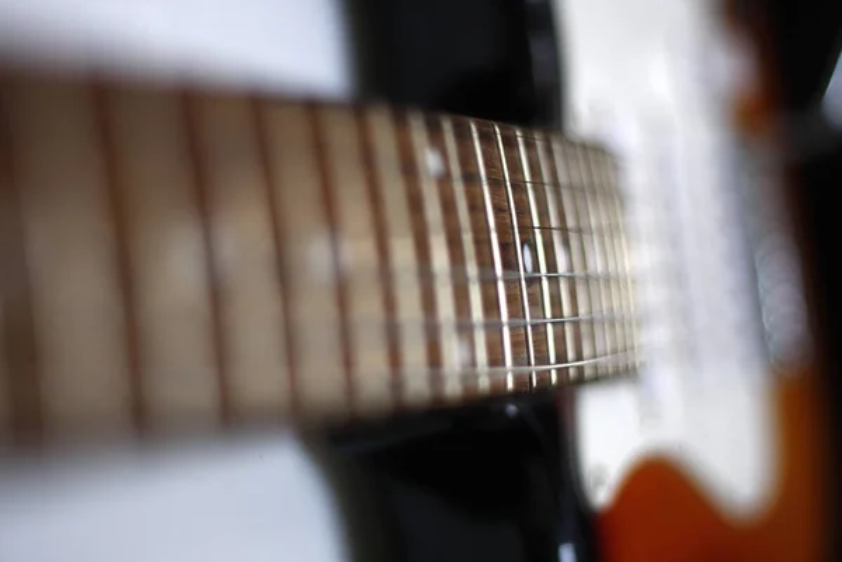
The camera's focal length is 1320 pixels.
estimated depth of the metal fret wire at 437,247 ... 23.0 cm
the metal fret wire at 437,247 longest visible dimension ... 4.9 cm
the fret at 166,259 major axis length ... 4.8 cm
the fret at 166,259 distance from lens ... 18.9 cm
